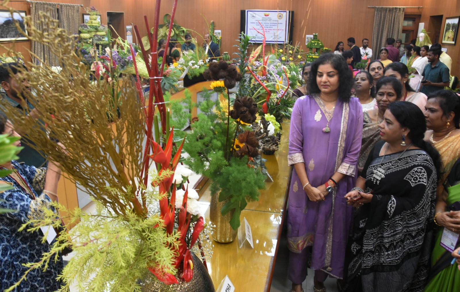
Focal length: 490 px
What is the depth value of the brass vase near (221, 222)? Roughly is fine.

2.8 m

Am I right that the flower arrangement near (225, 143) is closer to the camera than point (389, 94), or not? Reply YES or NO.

YES

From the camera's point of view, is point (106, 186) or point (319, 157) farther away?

Point (319, 157)

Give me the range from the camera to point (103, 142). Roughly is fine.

1.7 m

